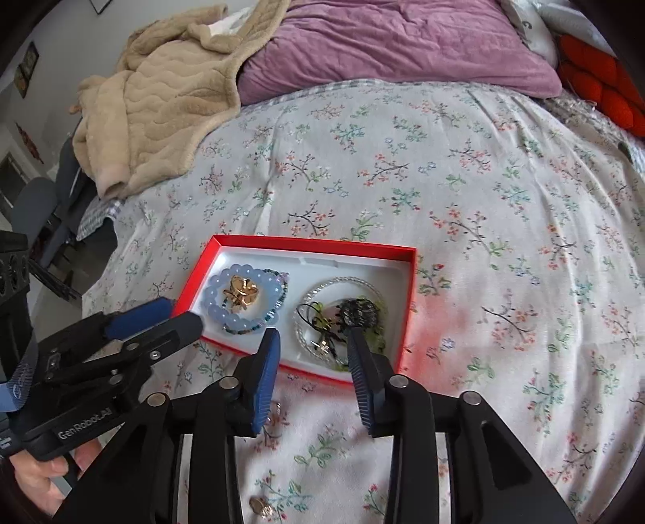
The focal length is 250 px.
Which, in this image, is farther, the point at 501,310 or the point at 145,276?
the point at 145,276

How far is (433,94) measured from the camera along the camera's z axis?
28.1 centimetres

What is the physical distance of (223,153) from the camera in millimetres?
369

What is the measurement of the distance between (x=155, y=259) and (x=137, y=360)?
285 mm

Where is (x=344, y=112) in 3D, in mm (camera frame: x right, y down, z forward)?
(41, -236, 308)

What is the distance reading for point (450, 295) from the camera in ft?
0.588

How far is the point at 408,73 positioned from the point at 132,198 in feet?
2.389

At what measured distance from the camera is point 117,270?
390 mm

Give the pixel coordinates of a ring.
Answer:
(276, 419)

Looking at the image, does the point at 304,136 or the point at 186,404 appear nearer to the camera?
the point at 186,404

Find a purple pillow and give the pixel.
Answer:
(383, 40)

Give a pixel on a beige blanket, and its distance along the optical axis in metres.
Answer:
(161, 105), 0.475 metres

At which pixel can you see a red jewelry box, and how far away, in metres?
(306, 242), 0.184 metres

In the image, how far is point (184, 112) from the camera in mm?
464

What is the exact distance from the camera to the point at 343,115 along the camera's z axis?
305mm

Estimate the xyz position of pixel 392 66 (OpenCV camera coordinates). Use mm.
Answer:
(160, -427, 363)

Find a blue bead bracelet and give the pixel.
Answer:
[214,310]

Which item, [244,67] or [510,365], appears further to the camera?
[244,67]

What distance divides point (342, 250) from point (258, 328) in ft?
0.270

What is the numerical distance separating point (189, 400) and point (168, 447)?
2.2 centimetres

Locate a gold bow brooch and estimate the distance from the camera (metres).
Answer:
(241, 291), 0.190 metres

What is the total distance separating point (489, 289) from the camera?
16.8 cm

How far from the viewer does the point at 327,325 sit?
0.533ft
